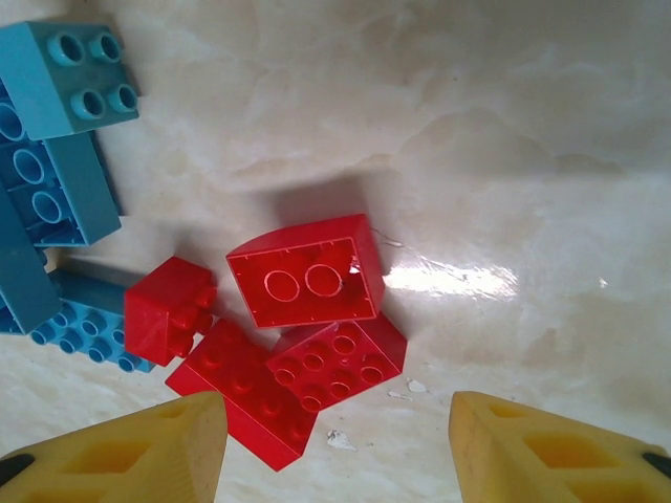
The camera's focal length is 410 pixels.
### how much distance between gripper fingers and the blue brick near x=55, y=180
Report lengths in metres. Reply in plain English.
The gap between the jaw tips and the blue brick near x=55, y=180 is about 0.143 m.

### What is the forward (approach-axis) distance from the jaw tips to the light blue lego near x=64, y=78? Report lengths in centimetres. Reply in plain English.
Moving straight along its axis, the tool tip reaches the level of the light blue lego near x=64, y=78 after 6.8 cm.

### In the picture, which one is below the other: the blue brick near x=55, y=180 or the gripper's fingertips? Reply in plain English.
The gripper's fingertips appear below the blue brick near x=55, y=180 in the picture.

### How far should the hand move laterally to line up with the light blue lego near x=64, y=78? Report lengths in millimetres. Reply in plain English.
The left/right displacement of the light blue lego near x=64, y=78 relative to the tool tip is 83 mm to the left.

